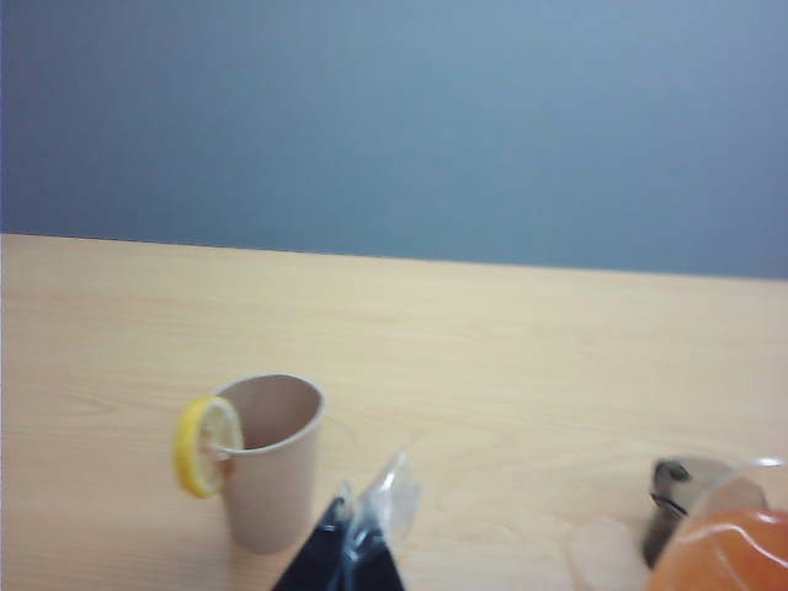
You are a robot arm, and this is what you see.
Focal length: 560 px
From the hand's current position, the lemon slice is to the left.
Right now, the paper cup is 24 cm from the gripper tips.
